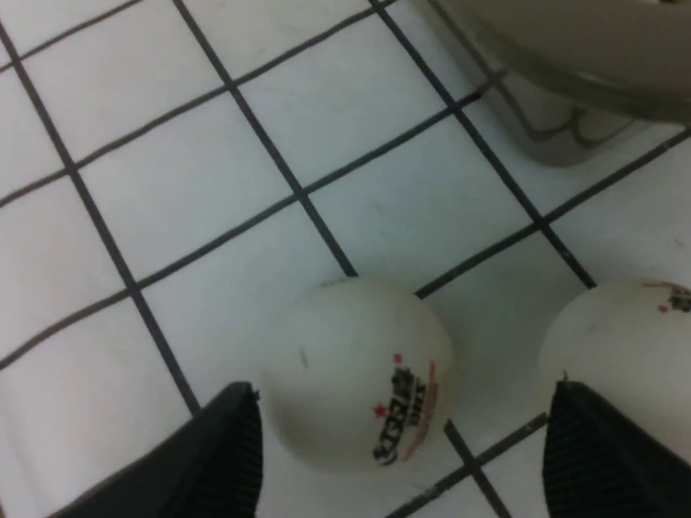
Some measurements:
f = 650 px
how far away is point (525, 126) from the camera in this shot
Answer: About 0.151 meters.
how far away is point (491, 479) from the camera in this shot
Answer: About 0.139 meters.
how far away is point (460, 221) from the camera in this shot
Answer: About 0.161 meters.
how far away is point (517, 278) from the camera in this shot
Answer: About 0.153 meters.
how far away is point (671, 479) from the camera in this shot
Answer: About 0.079 meters.
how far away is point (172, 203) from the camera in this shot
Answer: About 0.172 meters.
